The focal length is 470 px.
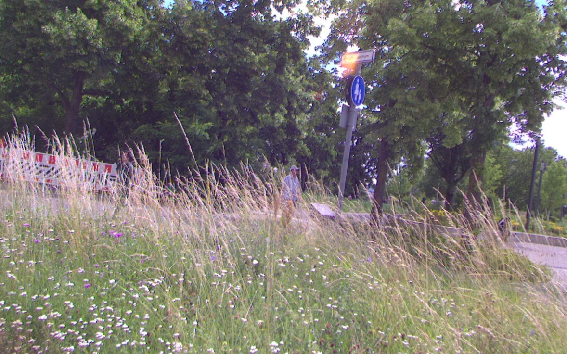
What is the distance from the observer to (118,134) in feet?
69.9

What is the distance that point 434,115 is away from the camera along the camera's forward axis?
10.3 metres

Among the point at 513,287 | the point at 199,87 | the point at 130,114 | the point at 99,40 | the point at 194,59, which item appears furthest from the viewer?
the point at 130,114

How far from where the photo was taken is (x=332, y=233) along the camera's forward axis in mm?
5535

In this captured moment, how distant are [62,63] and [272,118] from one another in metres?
8.60

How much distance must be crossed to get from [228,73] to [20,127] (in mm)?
9432

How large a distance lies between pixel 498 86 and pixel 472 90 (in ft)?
4.42

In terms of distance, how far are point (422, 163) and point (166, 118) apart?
978 centimetres

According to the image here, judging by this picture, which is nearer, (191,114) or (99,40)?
(99,40)

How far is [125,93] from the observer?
19213 millimetres

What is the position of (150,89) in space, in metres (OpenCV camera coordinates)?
(-4.88, -3.10, 17.36)

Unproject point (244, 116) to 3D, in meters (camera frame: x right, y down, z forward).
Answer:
(-1.48, -2.22, 18.03)

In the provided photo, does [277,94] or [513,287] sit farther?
[277,94]

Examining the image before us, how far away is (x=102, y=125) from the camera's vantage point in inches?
804

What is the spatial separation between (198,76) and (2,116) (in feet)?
31.0

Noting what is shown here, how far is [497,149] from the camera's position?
11976 millimetres

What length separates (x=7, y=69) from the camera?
19.1 metres

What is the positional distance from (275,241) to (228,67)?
1680 centimetres

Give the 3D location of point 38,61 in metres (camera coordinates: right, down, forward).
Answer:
(-9.55, -4.35, 18.43)

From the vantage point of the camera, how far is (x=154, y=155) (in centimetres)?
1625

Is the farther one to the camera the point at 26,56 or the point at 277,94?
the point at 277,94

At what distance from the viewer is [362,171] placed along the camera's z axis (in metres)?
48.5

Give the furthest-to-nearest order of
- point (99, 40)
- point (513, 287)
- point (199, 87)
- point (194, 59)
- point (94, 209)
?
point (194, 59) → point (199, 87) → point (99, 40) → point (94, 209) → point (513, 287)
